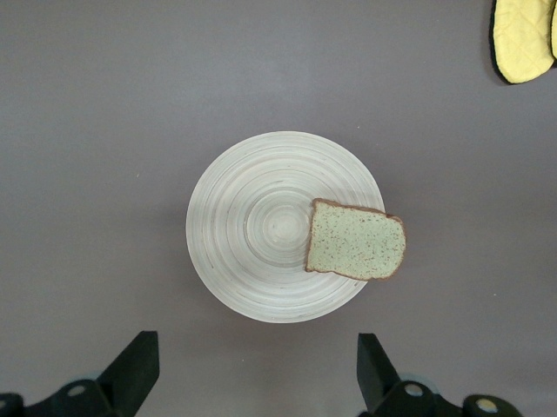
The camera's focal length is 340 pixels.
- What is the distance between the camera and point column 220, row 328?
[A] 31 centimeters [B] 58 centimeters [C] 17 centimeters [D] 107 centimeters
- [B] 58 centimeters
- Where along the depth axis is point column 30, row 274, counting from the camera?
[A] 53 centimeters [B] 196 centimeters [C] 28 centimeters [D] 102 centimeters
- [A] 53 centimeters
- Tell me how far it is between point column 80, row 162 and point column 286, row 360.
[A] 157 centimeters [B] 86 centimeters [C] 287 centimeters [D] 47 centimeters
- [D] 47 centimeters
